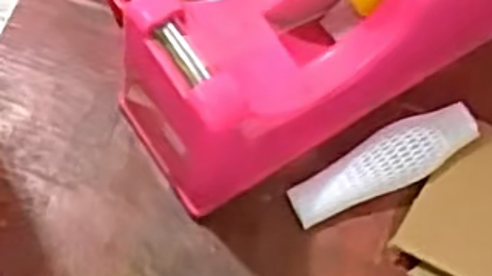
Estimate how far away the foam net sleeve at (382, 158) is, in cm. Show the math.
Edges: (292, 209), (474, 117)
Real span ≈ 9.1 cm
Span in the image = sqrt((474 - 292)^2 + (209 - 117)^2) = 204 px
Focal length ≈ 910 px
Distance = focal length * real span / span in the image = 910 * 9.1 / 204 = 40.6 cm
